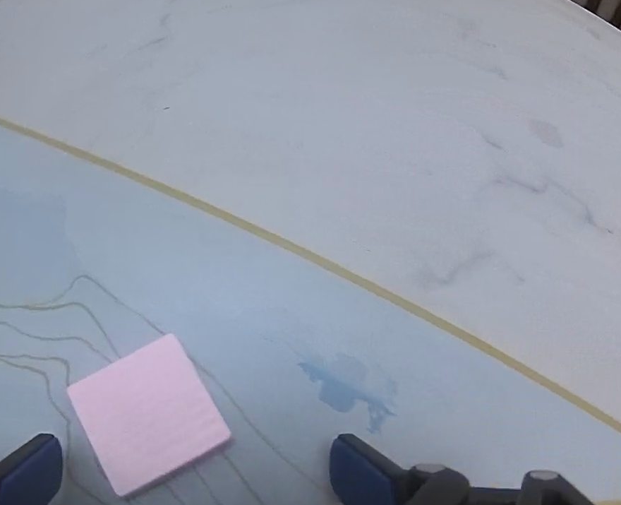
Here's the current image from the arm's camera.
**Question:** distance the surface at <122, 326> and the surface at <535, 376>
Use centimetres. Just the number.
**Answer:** 15.7

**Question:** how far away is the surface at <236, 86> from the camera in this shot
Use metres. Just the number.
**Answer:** 0.244

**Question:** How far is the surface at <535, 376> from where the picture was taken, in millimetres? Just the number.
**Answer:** 187

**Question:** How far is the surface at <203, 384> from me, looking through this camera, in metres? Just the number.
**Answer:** 0.172

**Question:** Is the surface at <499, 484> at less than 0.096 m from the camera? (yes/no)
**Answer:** No

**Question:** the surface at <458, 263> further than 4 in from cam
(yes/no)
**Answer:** Yes

